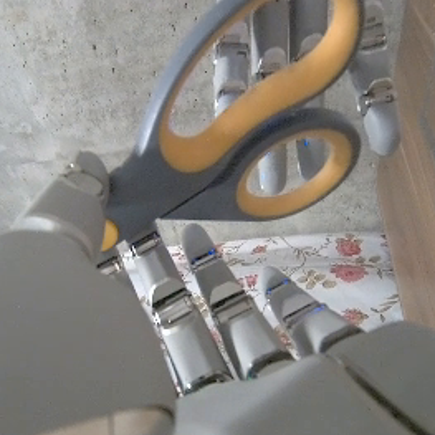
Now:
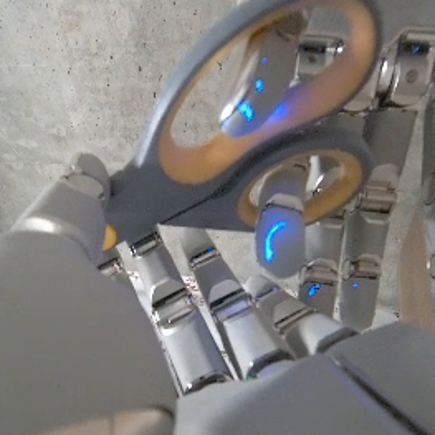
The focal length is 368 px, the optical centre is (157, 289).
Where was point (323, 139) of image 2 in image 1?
moved
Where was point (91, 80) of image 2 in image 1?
[48, 69]
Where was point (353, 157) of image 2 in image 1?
moved
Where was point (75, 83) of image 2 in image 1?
[32, 76]
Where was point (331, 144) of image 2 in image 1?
moved
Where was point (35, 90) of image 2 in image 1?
out of view
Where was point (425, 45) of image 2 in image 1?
out of view
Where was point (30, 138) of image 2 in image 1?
out of view
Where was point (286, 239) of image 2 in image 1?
moved
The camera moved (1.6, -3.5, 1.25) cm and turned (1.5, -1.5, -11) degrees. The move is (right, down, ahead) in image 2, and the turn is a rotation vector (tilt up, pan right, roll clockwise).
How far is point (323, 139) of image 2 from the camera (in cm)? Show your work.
Match in image 1: it moved, so can't triangulate
Depth by eye ≈ 13.3 cm
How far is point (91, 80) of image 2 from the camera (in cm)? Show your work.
Match in image 1: (48, 69)
Lens distortion: small, but non-square pixels can throw off triangulation
Depth by eye ≈ 87.0 cm
